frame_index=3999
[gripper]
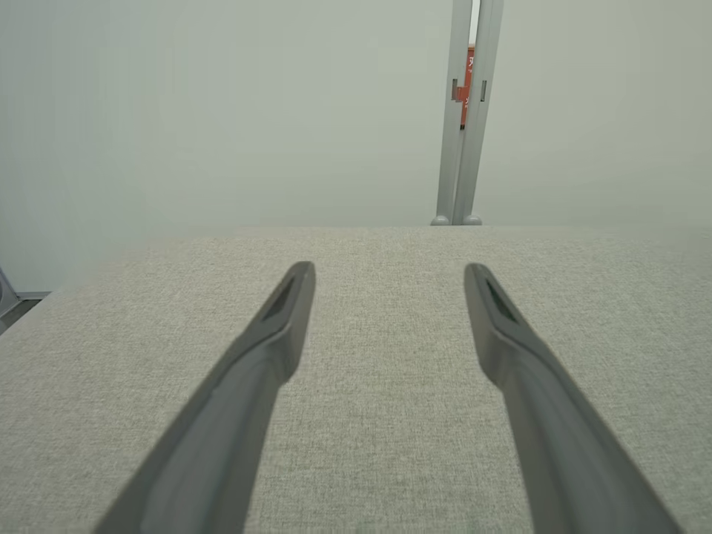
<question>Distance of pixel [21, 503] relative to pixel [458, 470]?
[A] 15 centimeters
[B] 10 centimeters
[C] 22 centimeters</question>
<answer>C</answer>
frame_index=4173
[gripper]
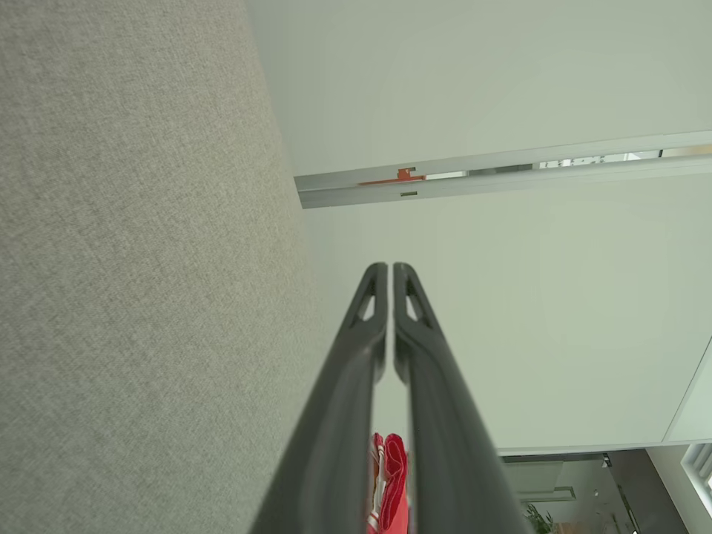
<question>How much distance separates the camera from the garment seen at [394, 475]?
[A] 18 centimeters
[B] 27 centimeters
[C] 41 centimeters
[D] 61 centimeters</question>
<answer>D</answer>
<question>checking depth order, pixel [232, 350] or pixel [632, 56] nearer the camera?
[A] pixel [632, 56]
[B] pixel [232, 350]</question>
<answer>B</answer>
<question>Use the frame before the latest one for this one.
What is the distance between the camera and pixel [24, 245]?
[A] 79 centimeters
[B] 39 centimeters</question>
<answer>A</answer>
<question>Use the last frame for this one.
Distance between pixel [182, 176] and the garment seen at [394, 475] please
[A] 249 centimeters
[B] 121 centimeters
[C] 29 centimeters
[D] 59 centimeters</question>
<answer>D</answer>
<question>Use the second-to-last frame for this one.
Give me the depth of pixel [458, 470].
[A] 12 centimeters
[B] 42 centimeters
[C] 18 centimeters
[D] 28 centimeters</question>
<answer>C</answer>
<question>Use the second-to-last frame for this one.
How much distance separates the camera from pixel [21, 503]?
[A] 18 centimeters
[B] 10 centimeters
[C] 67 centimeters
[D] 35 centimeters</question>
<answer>A</answer>
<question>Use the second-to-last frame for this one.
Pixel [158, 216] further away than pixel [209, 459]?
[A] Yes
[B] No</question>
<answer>A</answer>
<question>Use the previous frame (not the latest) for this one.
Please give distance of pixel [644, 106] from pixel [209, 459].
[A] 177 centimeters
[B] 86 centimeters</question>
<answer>B</answer>
